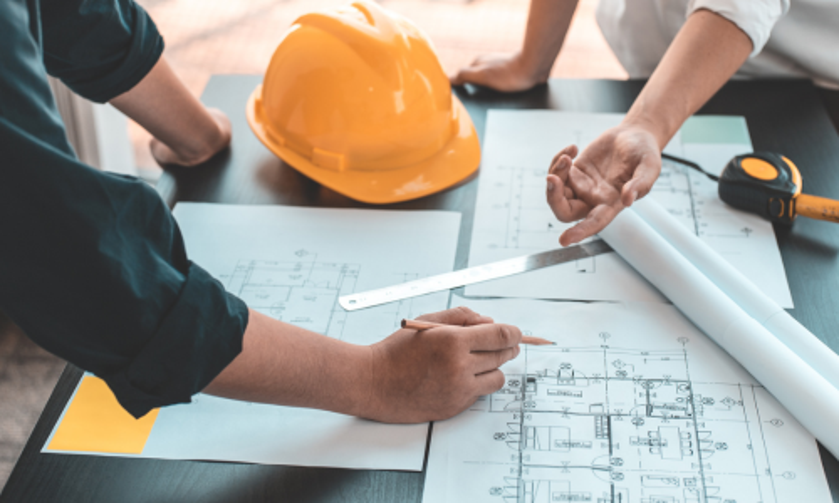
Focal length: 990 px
[request] Report the depth value at the spot at [175, 262]. Report lengths in centimetres.
[reply] The depth of the spot at [175, 262] is 71.7 cm.
[request] Is it more than 100 cm from the camera to the pencil near [432, 326]? Return a boolean.
[reply] False
[request] What's the distance from my viewpoint to the blueprint near [299, 297], in centimetres?
[reply] Measured from the camera, the blueprint near [299, 297] is 95.1 cm away.
[request] camera to the yellow sticky note near [101, 423] distance pls
Report lengths in centimetres.
[reply] The z-distance from the camera to the yellow sticky note near [101, 423] is 84.4 cm.
